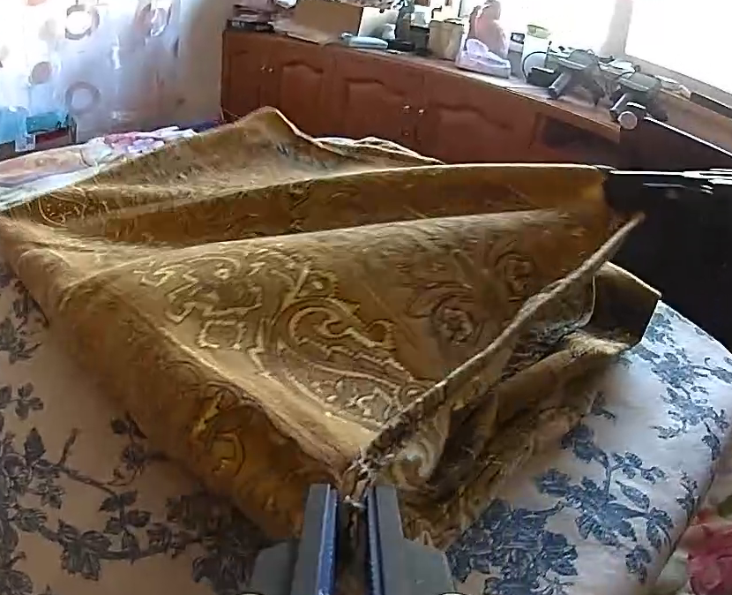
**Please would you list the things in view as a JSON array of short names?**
["golden-brown patterned cloth", "pale fabric with dark floral print", "gripper jaws", "black object at the right edge", "reddish-brown wooden cabinet", "assorted items on top of the cabinet", "light curtain with circle pattern", "window"]

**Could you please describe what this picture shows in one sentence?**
A gripper's jaws are at the edge of a folded golden-brown patterned cloth that lies on a pale surface with a dark floral print, with a cluttered wooden cabinet by a window behind it.

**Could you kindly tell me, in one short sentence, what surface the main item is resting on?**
It is resting on a pale fabric-covered surface with a dark floral print.

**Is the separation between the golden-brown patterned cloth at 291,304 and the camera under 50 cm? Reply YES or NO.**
YES

